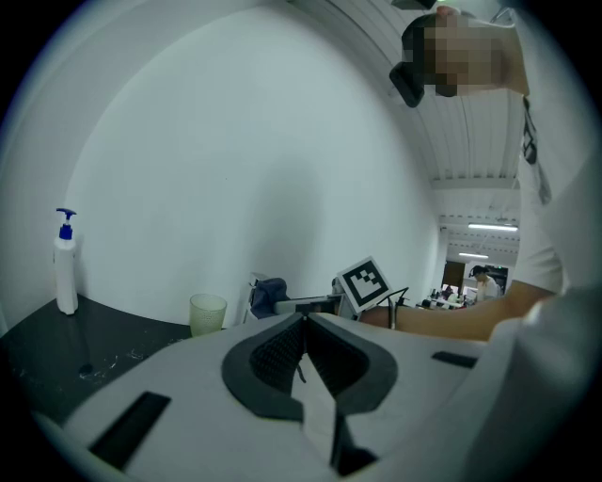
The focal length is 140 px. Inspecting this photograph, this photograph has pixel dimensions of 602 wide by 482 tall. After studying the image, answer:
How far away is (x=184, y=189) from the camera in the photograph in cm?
25.9

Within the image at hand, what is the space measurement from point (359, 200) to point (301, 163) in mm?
332

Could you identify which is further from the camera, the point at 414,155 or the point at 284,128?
the point at 414,155

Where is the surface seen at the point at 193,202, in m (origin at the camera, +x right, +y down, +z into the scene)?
(-0.255, -0.091, 0.274)

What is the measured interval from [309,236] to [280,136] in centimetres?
33.6

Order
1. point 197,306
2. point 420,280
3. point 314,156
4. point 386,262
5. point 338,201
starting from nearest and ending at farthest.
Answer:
point 197,306
point 314,156
point 338,201
point 386,262
point 420,280

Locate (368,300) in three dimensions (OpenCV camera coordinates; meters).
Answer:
(0.090, 0.082, 0.179)

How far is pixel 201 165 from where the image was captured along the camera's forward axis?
0.272 m

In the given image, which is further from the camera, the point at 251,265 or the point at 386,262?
the point at 386,262

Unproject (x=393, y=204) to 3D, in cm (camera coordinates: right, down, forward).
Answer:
(60.7, -25.1, 84.7)

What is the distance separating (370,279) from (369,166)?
686 millimetres

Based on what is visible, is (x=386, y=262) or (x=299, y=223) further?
(x=386, y=262)

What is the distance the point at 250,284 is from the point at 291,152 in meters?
0.404

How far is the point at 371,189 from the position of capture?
26.24 inches

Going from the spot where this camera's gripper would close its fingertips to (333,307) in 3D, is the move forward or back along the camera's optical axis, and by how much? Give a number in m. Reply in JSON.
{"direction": "forward", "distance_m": 0.089}

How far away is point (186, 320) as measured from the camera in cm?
27.6

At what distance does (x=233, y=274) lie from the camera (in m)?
0.343

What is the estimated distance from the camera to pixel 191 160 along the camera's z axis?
10.08 inches

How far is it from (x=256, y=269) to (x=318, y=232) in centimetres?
24.1

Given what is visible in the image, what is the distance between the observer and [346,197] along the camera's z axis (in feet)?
1.840

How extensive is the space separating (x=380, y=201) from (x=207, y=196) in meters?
0.808

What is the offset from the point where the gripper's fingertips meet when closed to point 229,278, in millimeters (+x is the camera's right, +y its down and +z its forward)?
(-198, 41, 228)

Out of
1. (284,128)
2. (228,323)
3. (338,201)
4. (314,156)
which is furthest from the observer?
(338,201)

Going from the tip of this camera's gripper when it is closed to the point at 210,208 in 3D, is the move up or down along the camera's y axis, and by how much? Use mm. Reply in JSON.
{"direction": "up", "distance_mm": 133}

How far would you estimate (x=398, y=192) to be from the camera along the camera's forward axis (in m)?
0.896

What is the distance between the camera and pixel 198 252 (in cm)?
29.0

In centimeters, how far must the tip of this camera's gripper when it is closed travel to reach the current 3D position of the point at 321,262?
40.3
